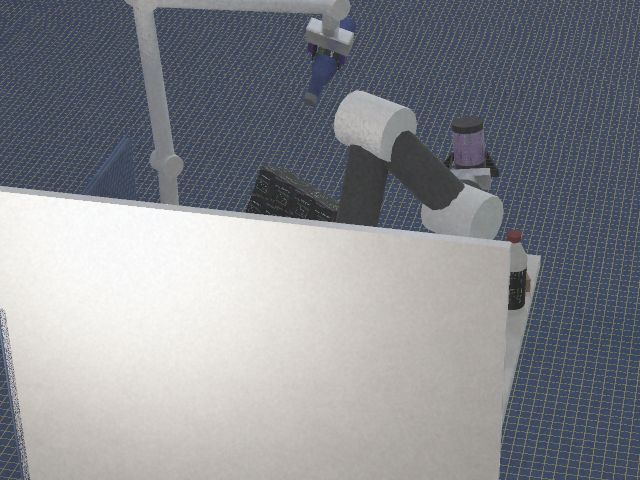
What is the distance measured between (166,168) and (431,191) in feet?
2.44

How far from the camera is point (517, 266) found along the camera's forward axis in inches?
127.18

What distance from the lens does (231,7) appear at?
3.37m

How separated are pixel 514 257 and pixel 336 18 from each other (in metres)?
0.67

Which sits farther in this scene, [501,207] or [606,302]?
[606,302]

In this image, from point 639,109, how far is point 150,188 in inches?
75.37

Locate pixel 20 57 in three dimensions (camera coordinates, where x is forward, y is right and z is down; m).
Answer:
(6.584, -1.249, -0.761)

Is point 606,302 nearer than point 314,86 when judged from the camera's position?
No

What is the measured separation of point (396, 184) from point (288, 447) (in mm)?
2667

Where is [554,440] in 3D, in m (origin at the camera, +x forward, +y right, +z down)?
(4.359, 0.648, 0.554)

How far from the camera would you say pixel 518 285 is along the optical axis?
3.26 metres

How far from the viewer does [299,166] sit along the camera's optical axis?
5731 mm

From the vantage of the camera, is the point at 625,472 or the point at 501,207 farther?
the point at 625,472

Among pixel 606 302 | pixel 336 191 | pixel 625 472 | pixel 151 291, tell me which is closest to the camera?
pixel 151 291

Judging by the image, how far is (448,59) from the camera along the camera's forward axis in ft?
21.29

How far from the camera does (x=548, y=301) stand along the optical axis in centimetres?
494.8

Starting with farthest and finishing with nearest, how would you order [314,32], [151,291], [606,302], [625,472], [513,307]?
[606,302] → [625,472] → [314,32] → [513,307] → [151,291]

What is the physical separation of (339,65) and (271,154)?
84.80 inches

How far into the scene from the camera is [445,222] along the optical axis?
118.50 inches

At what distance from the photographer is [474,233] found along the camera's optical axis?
299.1cm

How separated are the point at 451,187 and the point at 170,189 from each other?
2.611ft

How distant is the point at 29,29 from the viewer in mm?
6830

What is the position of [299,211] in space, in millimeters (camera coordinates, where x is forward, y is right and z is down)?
(3304, -43, -60)
